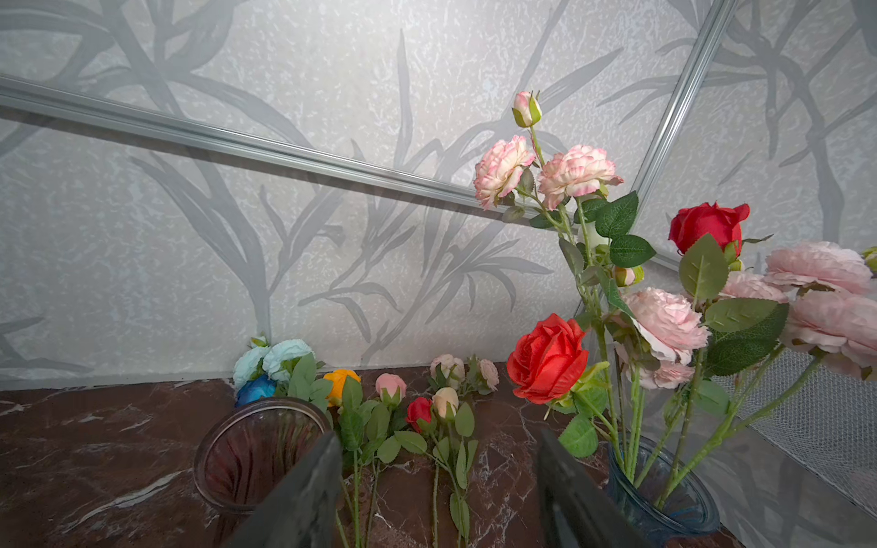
The red rose at column 705, row 219 on the left side of the tool? -> no
Gripper needs to go left or right to reach the dark vase at column 266, row 436? -> left
How much does the wrist need to advance for the fingertips to be even with the red rose at column 705, row 219? Use cm. No need to be exact. -> 21
